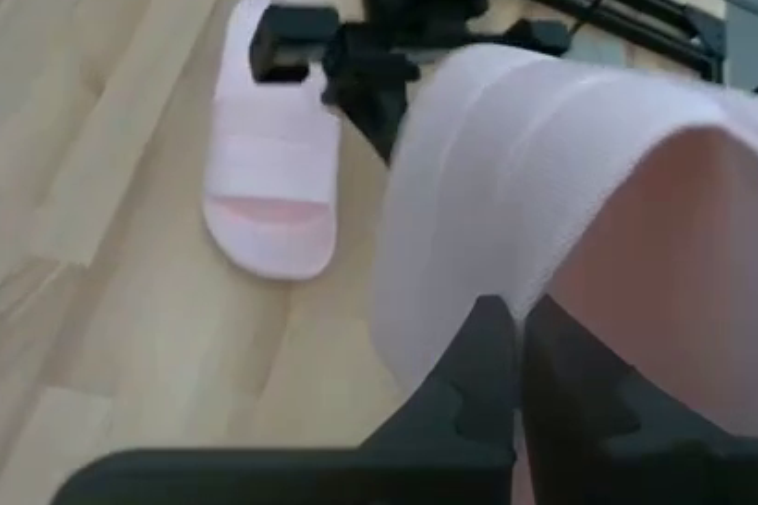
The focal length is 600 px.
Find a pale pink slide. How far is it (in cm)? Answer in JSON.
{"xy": [268, 206], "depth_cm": 44.6}
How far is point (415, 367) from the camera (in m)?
0.146
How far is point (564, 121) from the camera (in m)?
0.118
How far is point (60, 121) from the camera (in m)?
0.457
